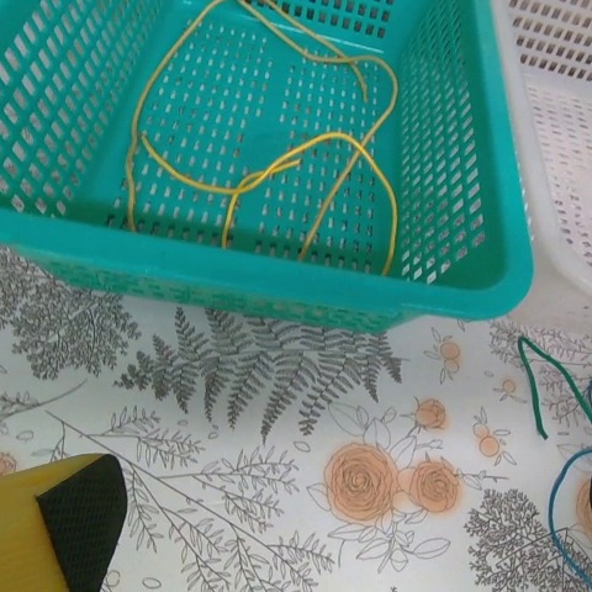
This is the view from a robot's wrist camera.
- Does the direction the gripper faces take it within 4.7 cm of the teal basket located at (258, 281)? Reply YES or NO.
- YES
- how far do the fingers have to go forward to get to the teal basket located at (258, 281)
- 9.2 cm
